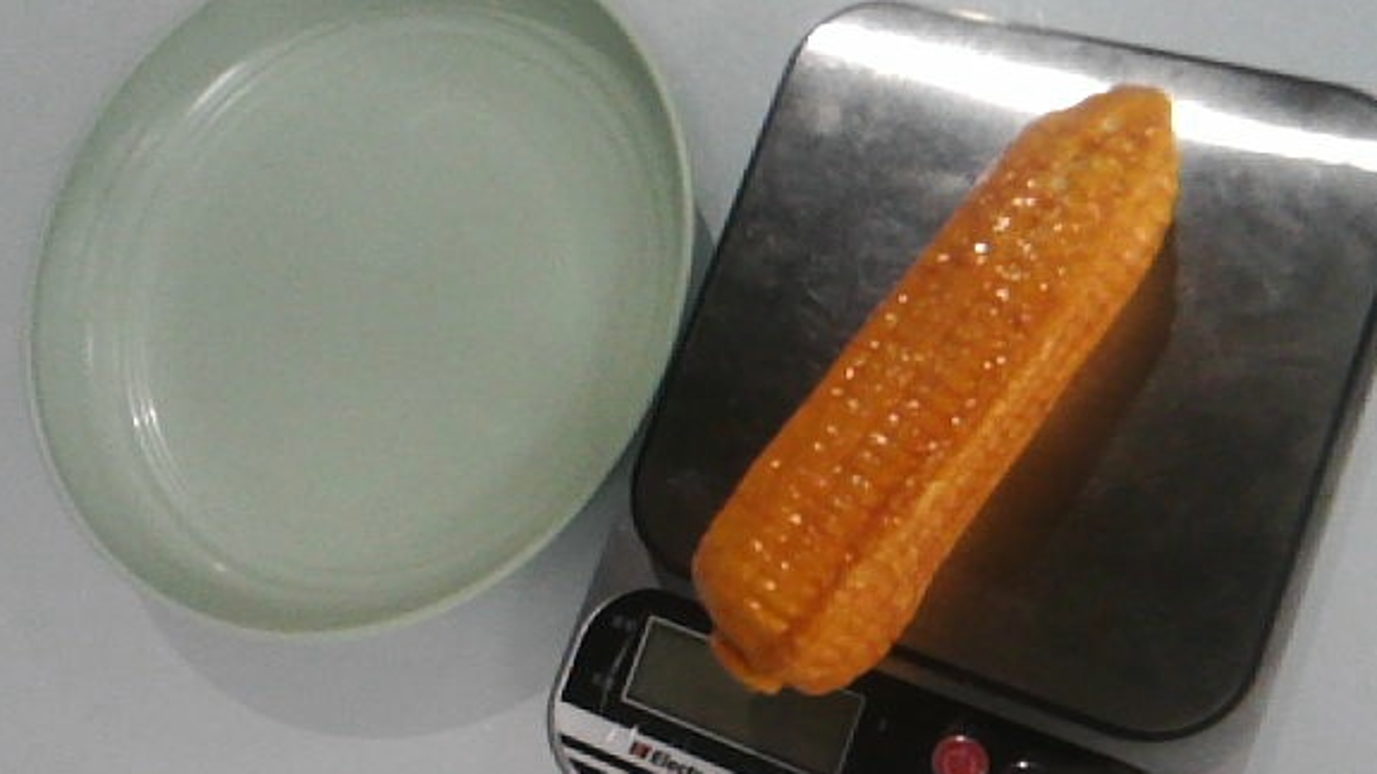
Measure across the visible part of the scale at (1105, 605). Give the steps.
True span ≈ 13.6 cm
Endpoints: (679, 342), (1288, 576)
Apparent span = sqrt((1288 - 679)^2 + (576 - 342)^2) = 652 px
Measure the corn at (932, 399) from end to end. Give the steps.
True span ≈ 13.4 cm
Endpoints: (737, 674), (1154, 90)
Apparent span = sqrt((1154 - 737)^2 + (674 - 90)^2) = 718 px
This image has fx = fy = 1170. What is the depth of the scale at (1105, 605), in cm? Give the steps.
Depth = focal length * true span / apparent span = 1170 * 13.6 / 652 = 24.4 cm
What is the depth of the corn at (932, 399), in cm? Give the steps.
Depth = focal length * true span / apparent span = 1170 * 13.4 / 718 = 21.8 cm
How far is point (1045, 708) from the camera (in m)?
0.240
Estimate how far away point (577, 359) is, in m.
0.311
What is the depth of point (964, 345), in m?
0.216
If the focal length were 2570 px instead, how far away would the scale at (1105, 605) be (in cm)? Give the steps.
Depth = focal length * true span / apparent span = 2570 * 13.6 / 652 = 53.6 cm
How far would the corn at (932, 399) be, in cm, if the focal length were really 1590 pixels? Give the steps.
Depth = focal length * true span / apparent span = 1590 * 13.4 / 718 = 29.7 cm
